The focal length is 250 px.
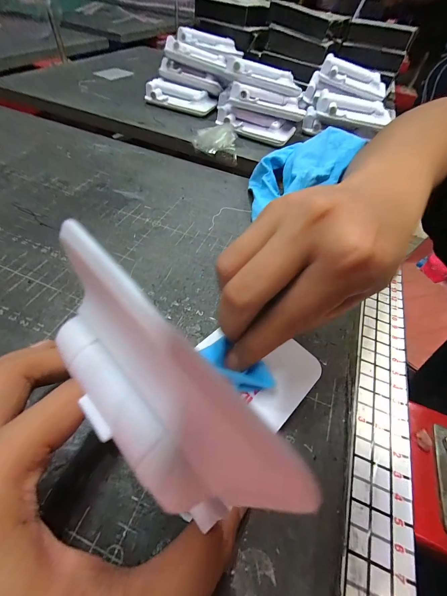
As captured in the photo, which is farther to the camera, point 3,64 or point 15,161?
point 3,64

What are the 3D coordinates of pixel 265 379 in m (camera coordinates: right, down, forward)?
(0.023, 0.045, 0.140)

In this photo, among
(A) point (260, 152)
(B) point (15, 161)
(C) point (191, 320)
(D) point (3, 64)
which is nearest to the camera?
(C) point (191, 320)

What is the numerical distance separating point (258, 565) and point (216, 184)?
302 millimetres

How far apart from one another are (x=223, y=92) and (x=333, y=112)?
16.8cm

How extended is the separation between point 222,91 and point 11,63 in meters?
0.502

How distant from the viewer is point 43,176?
10.40 inches

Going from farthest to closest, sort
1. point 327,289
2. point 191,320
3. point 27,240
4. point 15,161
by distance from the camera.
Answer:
1. point 15,161
2. point 27,240
3. point 191,320
4. point 327,289

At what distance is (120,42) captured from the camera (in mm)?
686

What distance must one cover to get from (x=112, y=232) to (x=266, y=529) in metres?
0.229

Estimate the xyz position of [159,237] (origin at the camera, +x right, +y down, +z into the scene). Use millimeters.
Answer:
(-58, -54, 227)

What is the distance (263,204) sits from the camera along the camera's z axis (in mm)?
247

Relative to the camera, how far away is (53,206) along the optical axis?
23.5 centimetres

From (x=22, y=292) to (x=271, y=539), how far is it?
0.685 ft

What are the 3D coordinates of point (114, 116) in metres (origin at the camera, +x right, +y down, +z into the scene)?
(-0.156, -0.262, 0.366)

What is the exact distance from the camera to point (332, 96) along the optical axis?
36.3 cm

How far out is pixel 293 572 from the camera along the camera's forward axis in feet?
0.354

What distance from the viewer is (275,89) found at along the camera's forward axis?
1.131 feet

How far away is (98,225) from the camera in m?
0.227

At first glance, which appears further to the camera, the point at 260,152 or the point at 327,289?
the point at 260,152

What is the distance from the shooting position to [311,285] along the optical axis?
0.363 feet

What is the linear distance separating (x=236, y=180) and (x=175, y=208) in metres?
0.090

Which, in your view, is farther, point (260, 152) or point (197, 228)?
point (260, 152)
